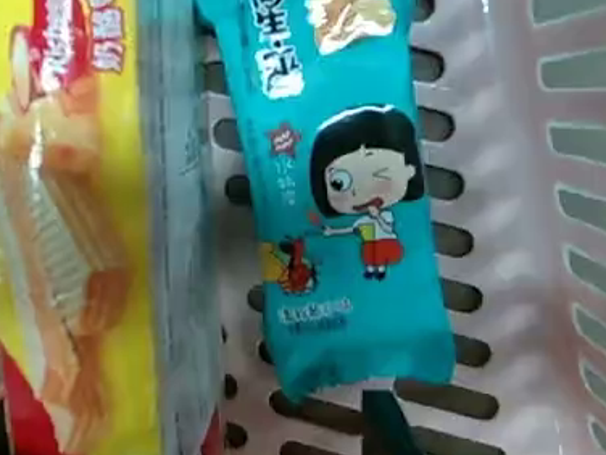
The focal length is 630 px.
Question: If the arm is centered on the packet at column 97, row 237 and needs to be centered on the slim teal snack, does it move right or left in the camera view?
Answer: right

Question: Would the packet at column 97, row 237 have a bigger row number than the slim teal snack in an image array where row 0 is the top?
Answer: yes

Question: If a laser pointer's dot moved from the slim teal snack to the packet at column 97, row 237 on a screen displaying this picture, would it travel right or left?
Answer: left

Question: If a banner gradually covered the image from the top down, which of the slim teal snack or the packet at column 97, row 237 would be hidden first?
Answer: the slim teal snack

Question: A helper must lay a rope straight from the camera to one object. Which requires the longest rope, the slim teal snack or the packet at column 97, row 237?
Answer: the slim teal snack

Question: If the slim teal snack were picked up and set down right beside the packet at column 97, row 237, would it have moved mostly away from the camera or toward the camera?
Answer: toward the camera

